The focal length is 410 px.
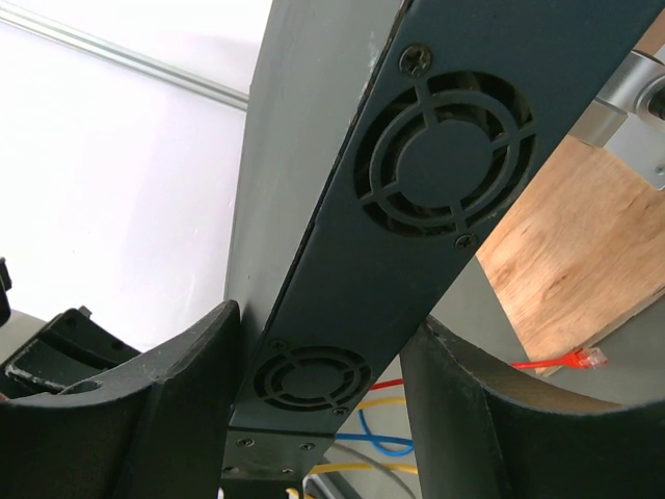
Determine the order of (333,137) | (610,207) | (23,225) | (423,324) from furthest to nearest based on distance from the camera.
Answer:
(23,225) > (610,207) > (423,324) > (333,137)

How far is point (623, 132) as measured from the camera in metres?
0.343

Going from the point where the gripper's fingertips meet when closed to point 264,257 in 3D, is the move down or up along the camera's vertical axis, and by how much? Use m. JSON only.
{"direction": "up", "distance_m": 0.019}

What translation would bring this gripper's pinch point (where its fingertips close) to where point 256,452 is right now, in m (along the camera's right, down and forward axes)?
(-0.025, 0.055, 0.003)

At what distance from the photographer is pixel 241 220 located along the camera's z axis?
0.230 meters

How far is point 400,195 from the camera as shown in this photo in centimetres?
8.7

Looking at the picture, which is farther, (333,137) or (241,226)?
(241,226)

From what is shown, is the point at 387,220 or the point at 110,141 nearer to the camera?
the point at 387,220

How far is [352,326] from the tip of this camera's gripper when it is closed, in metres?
0.038

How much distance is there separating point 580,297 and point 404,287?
314 millimetres

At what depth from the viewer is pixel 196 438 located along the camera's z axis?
0.090 metres

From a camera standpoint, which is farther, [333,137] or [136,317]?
[136,317]

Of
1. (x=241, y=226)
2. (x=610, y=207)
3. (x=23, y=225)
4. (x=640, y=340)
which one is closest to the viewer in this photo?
(x=241, y=226)

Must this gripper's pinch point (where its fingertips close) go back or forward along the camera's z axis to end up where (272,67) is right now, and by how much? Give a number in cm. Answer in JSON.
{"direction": "forward", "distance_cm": 9.8}

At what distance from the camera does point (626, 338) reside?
316mm

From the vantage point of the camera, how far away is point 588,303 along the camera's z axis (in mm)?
340

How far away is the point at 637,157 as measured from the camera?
0.329 m

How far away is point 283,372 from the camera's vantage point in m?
0.123

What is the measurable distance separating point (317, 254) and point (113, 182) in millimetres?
899

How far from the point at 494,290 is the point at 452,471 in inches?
15.92

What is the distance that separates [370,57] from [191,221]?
2.945 ft

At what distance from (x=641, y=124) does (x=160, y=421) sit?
0.408 metres

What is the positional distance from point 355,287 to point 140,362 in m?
0.052

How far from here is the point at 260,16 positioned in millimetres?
665

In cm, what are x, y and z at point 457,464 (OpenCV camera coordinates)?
(2.5, 4.2, 8.0)

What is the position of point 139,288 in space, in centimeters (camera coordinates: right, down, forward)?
(-41.1, 7.6, 86.5)

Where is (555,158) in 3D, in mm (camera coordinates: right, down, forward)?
(225, -95, 408)
